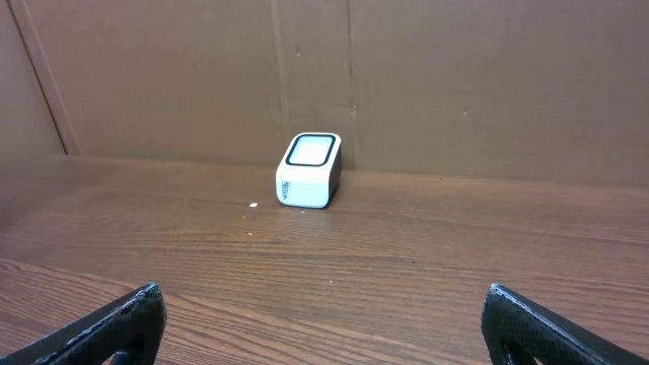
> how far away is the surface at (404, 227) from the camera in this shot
18.3 inches or so.
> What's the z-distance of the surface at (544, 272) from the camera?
The surface at (544, 272) sits about 14.3 inches away.
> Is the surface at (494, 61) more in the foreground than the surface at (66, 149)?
yes
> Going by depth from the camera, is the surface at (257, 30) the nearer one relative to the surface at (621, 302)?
no
